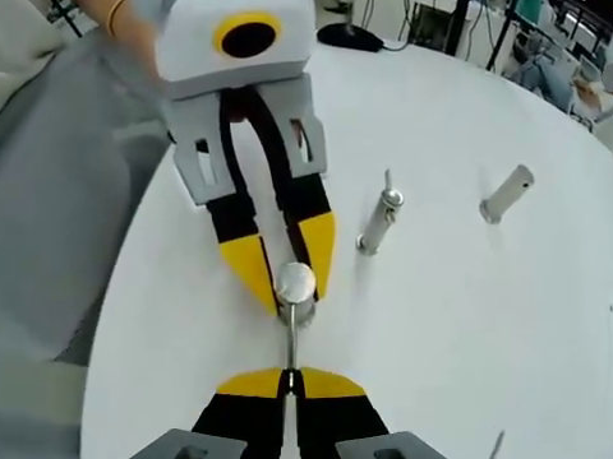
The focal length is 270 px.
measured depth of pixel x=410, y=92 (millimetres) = 311
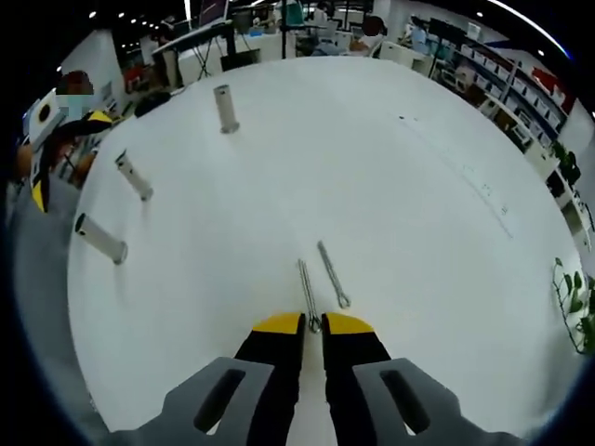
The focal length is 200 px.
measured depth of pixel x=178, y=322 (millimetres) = 110
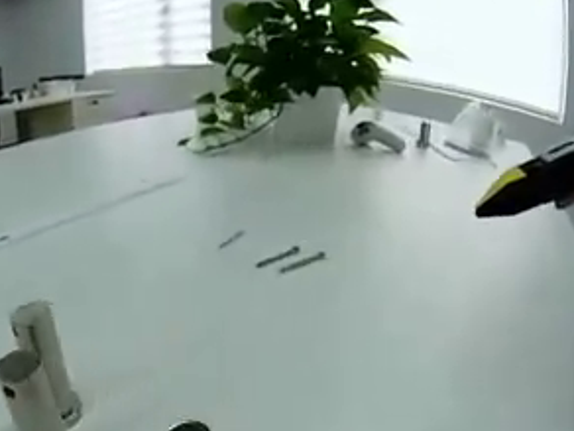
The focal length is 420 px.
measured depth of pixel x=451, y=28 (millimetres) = 2107
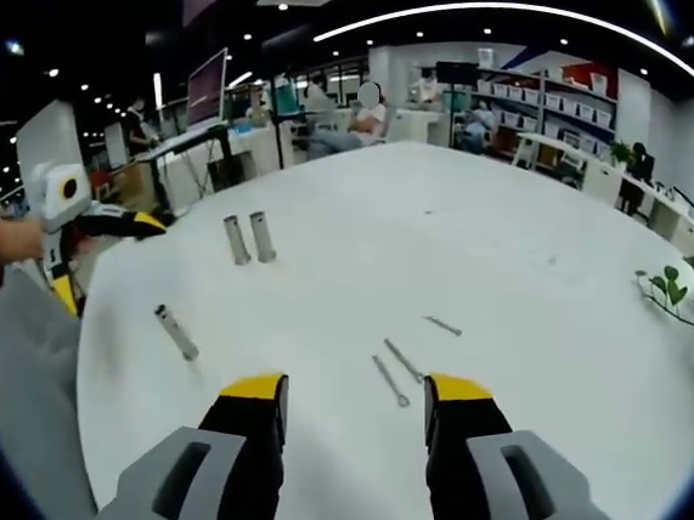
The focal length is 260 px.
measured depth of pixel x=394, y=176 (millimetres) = 589
